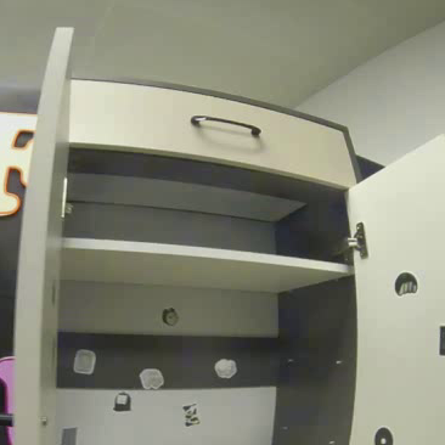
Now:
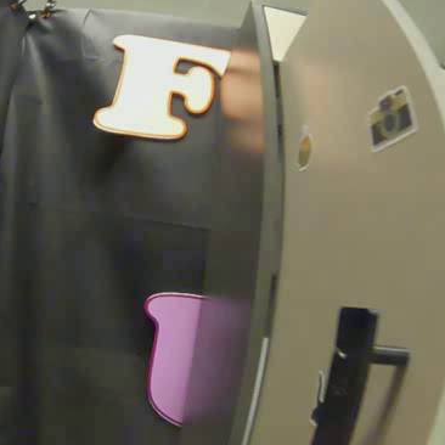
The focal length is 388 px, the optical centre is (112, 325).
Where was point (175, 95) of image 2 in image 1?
[12, 170]
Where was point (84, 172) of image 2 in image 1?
out of view
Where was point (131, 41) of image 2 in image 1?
out of view
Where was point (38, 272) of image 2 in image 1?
out of view
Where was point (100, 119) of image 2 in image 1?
out of view
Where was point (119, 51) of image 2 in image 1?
out of view
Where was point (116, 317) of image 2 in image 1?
out of view
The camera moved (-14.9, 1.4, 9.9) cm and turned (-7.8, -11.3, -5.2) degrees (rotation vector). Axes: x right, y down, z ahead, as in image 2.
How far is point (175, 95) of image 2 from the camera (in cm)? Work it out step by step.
In image 1: (12, 170)
Lens distortion: too large to triangulate
Depth by eye ≈ 63.1 cm
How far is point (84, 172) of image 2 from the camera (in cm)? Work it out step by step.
In image 1: out of view, so can't triangulate
Depth by eye ≈ 66.5 cm
